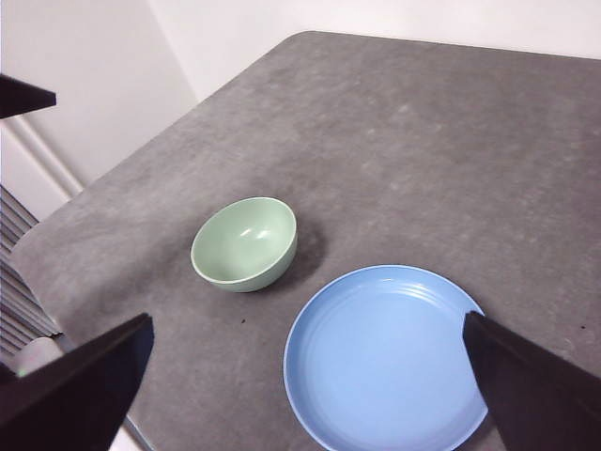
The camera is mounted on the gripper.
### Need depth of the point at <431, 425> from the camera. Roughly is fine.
37cm

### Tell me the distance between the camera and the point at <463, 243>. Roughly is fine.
49cm

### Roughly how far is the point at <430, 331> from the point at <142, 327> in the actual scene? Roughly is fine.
36cm

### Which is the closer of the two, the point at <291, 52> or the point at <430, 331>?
the point at <430, 331>

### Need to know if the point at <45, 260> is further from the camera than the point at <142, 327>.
yep

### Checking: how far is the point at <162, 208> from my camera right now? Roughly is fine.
68cm

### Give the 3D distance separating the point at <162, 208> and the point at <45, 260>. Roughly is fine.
20cm

